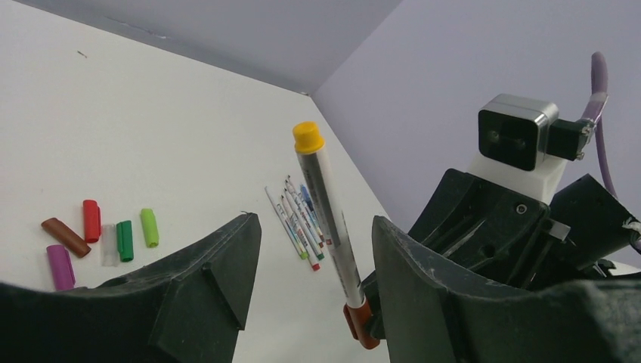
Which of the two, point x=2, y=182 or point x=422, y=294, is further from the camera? point x=2, y=182
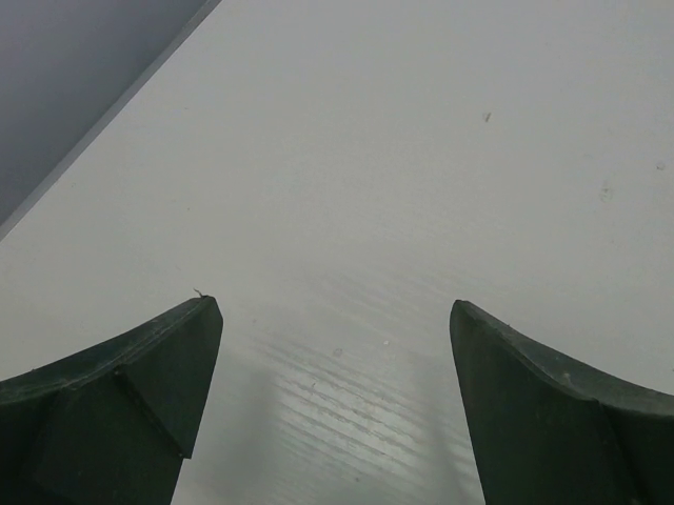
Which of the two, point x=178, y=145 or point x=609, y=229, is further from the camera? point x=178, y=145
